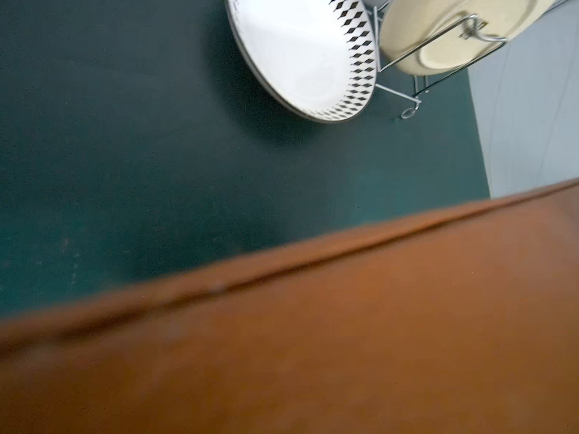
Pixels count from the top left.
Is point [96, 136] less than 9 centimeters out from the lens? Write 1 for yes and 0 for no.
0

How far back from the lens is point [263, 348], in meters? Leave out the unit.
0.084

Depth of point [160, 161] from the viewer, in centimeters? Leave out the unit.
19.9

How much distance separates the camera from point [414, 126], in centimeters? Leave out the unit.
41.8

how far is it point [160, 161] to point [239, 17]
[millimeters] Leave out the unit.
160

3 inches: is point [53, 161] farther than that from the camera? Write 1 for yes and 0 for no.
1

